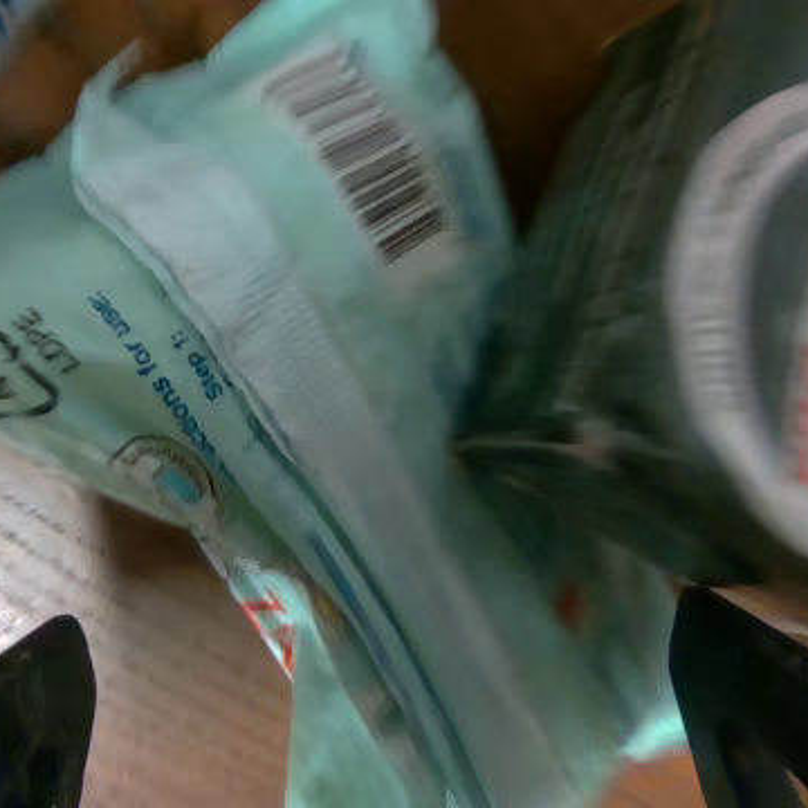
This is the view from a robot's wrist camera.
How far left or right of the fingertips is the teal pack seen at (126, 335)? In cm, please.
The left/right gap between the gripper fingers and the teal pack seen at (126, 335) measures 2.6 cm to the left.
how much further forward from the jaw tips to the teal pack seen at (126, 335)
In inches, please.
Looking down the gripper's axis, the fingertips are behind the teal pack seen at (126, 335) by 0.2 in.
